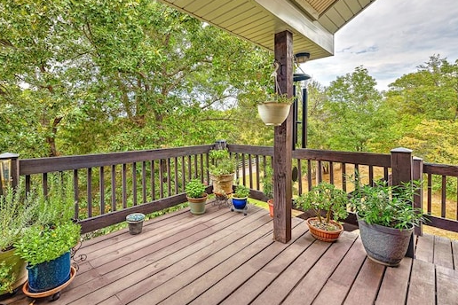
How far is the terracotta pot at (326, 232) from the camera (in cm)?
230.3
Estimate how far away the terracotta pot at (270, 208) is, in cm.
285.4
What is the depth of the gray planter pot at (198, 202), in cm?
309.6
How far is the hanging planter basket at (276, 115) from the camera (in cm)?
211.7
